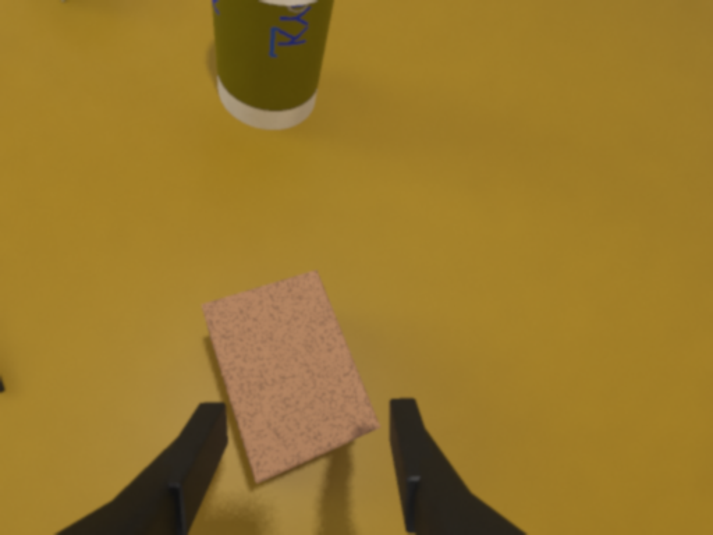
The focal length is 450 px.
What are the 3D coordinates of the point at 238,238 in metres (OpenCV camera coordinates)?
(-0.059, -0.014, 0.227)

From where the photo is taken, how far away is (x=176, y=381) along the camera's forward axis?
0.195 m

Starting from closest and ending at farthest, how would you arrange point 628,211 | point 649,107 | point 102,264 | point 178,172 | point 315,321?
1. point 315,321
2. point 102,264
3. point 178,172
4. point 628,211
5. point 649,107

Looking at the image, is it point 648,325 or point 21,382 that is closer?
point 21,382

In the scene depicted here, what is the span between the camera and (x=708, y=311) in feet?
0.904

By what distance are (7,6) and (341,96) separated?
19.2 cm

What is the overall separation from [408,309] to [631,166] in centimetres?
20.3

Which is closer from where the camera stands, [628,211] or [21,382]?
[21,382]

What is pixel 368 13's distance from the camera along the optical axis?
0.315m

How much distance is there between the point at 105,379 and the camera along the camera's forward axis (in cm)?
18.9

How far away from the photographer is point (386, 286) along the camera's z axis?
235 mm

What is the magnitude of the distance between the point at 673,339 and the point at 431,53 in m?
0.236

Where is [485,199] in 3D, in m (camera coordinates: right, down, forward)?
(0.077, -0.041, 0.272)

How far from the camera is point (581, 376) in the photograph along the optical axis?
0.239 metres

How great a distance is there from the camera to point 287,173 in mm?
249

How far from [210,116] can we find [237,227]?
0.071 metres

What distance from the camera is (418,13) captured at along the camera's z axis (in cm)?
32.7
